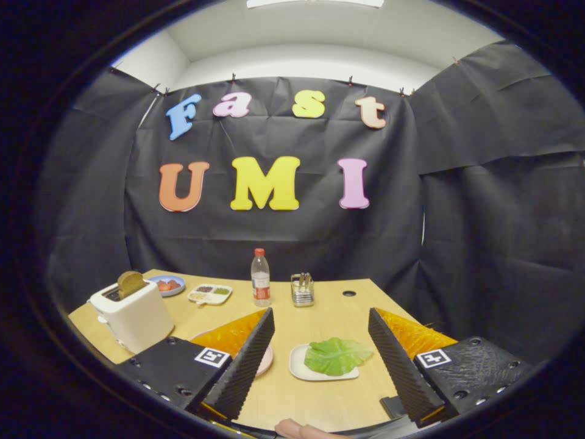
<question>distance from camera to the divided dish at (209, 294)?</question>
<answer>Approx. 657 millimeters</answer>
<question>How far into the scene is the blue plate at (169, 284), counting from the camera?</question>
<answer>Approx. 683 millimeters</answer>
<question>Distance of the small metal rack at (302, 289) from camera < 1000 millimeters?</question>
<answer>Yes</answer>
<question>The spot at (381, 230) is how far from the camera?</question>
<answer>Approx. 993 millimeters</answer>
<question>Please compute the straight-line distance between the divided dish at (209, 294) and the small metal rack at (302, 289).</question>
<answer>Approx. 362 millimeters</answer>
<question>Depth estimate for the spot at (389, 193), please.</question>
<answer>Approx. 981 millimeters</answer>
<question>Tell me the distance between the camera and the spot at (202, 303).</question>
<answer>Approx. 605 millimeters</answer>
